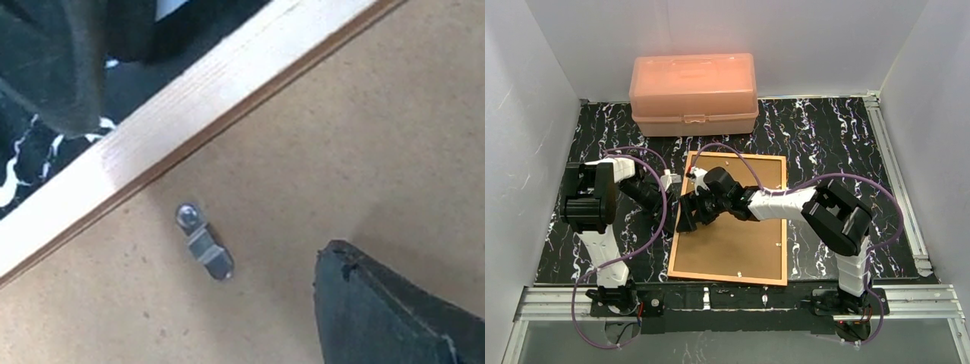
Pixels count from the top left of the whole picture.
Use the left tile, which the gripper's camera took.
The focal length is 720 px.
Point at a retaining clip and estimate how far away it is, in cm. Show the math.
Position in the image: (204, 242)
Endpoints: (179, 208), (228, 279)
Size in the image = √((228 − 179)² + (279 − 208)²) = 86 px
Real size ≈ 2.2 cm
Distance from the camera = focal length × real size ÷ size in the image = 720 × 2.2 ÷ 86 = 18.4 cm
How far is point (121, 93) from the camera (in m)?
0.212
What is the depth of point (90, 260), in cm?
20.9
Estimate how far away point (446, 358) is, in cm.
8.4
